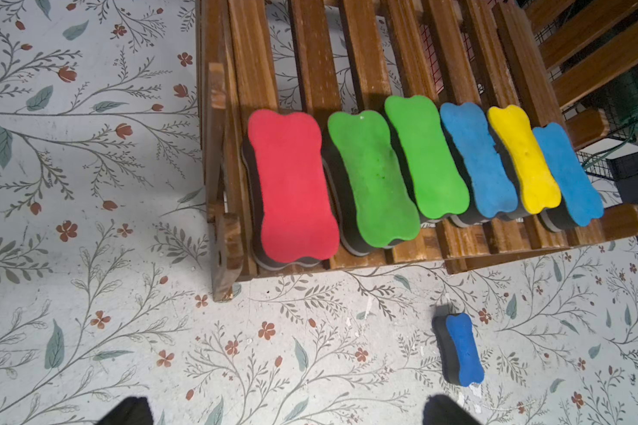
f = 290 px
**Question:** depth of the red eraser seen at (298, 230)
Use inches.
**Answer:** 5.0 in

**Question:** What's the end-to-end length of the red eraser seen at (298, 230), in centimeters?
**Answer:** 6.7 cm

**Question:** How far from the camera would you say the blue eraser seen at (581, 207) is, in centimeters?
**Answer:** 19.1 cm

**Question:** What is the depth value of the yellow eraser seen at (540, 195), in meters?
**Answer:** 0.180 m

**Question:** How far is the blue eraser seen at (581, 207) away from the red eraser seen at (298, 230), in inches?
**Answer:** 7.9 in

